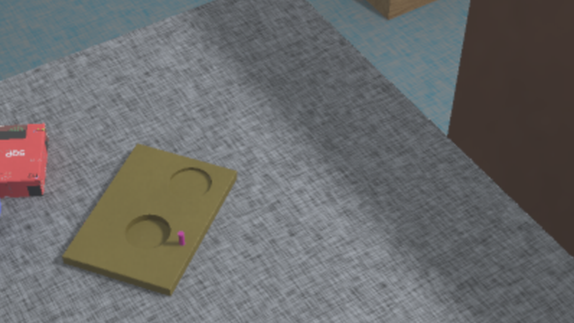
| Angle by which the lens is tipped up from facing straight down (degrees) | 44 |
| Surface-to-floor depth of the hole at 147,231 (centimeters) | 0.6 |
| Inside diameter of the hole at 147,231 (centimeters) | 3.4 |
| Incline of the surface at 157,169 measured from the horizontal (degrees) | 0 |
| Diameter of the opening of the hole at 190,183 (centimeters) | 3.4 |
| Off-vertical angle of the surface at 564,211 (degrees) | 0 |
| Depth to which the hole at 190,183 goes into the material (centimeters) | 0.3 |
